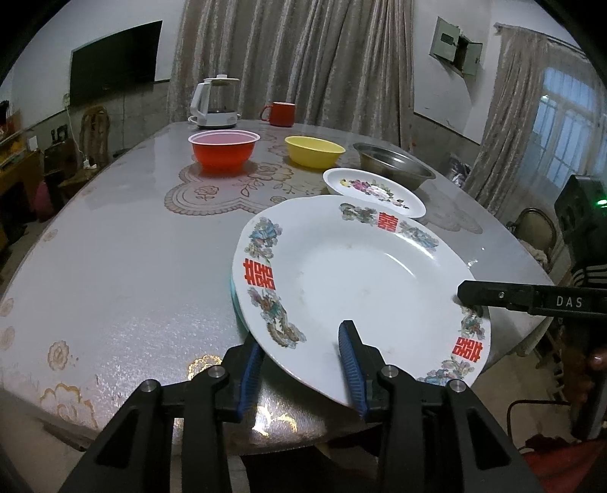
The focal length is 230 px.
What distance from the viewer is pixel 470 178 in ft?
6.448

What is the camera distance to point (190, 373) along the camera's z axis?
0.118 m

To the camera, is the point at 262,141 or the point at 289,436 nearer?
the point at 289,436

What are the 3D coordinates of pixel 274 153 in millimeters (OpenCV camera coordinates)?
(-57, -233, 448)

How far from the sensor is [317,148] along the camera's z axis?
45.0 centimetres

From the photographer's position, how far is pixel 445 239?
0.997 ft

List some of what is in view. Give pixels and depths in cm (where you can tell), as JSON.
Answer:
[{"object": "steel bowl", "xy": [393, 164]}, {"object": "yellow bowl", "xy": [314, 151], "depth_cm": 36.7}, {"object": "red bowl", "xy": [224, 149], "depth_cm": 29.4}, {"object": "lace mat", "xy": [242, 186]}, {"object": "flower plate", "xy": [374, 191], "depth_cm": 36.0}, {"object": "red mug", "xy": [278, 113], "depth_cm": 68.4}]

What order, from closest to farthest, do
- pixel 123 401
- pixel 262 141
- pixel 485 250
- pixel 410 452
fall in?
pixel 410 452
pixel 123 401
pixel 485 250
pixel 262 141

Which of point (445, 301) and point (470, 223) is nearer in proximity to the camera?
point (445, 301)

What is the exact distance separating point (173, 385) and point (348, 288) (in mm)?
140

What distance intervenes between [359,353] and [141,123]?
91.24 inches

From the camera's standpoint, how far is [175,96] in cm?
130.5

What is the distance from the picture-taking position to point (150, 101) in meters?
1.300

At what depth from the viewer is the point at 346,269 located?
192mm

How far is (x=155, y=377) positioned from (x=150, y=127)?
222.4 centimetres

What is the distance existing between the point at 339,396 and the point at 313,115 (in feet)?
6.889

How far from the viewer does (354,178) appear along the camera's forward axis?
14.33 inches

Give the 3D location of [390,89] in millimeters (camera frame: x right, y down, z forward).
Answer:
(740, -1467, 1441)
